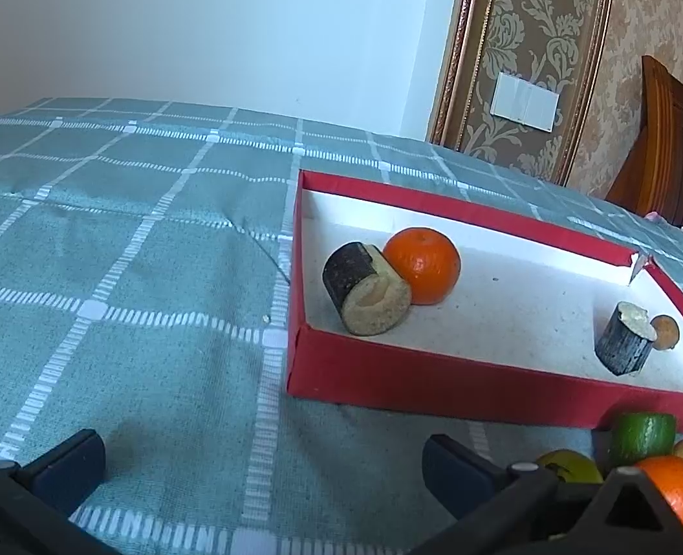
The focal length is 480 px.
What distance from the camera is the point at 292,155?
0.47 meters

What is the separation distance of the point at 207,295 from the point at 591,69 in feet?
3.45

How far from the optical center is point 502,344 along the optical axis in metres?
0.25

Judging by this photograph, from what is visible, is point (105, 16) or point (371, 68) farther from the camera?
point (371, 68)

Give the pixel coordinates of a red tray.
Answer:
(504, 393)

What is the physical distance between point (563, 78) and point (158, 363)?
3.347ft

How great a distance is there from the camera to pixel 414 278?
0.816ft

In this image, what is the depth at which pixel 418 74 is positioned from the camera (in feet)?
2.84

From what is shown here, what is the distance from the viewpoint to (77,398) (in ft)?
0.51

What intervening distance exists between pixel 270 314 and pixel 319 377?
6.0cm

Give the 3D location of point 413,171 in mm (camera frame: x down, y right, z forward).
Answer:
(-114, 79, 506)

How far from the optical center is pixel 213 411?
0.553 ft

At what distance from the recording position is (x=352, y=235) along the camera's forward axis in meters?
0.33

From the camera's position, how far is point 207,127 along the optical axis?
513mm

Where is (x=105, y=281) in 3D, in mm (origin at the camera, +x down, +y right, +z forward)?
(1, -118, 223)

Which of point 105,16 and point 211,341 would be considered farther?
point 105,16

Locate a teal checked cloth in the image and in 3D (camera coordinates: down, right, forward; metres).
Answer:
[19,299], at (0.008, -0.152, 0.193)

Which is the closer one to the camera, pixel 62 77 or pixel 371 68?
pixel 62 77

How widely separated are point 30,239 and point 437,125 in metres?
0.76
